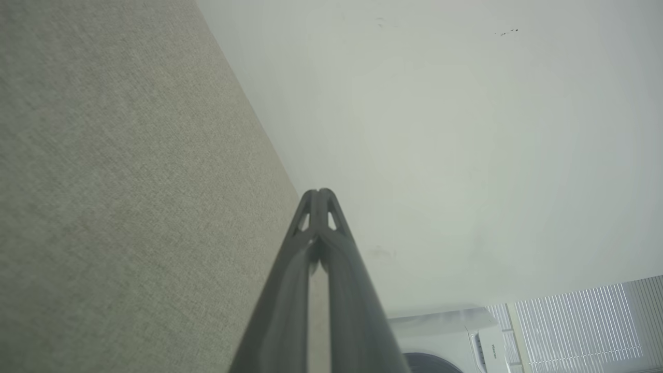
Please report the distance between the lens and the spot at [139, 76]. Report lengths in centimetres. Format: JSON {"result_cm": 18.8}
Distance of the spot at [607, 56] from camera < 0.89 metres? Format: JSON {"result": true}
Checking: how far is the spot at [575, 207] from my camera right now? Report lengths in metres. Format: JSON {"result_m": 0.729}
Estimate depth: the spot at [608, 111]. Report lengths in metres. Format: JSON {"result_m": 0.563}
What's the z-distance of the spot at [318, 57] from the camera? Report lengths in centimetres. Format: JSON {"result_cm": 55.0}
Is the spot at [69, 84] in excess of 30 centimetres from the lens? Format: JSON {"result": false}
